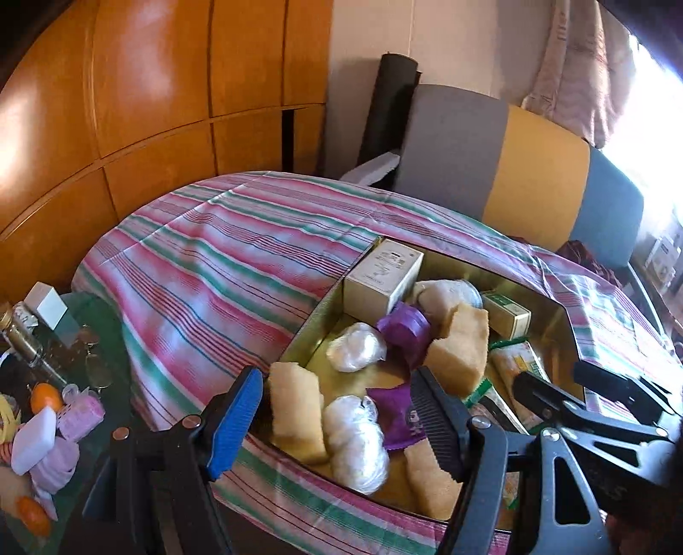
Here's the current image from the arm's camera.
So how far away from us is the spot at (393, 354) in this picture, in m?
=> It's about 0.251 m away.
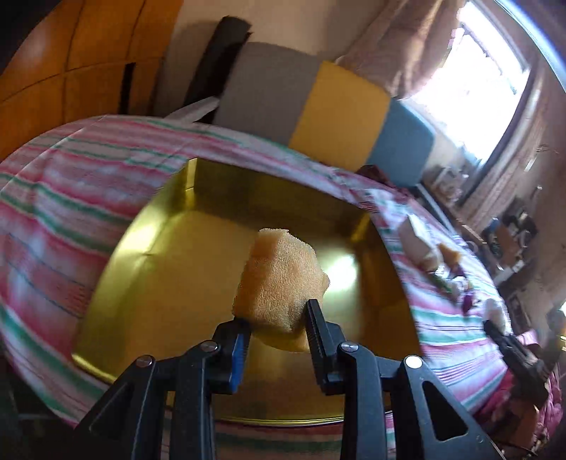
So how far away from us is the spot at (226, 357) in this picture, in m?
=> It's about 0.071 m away.
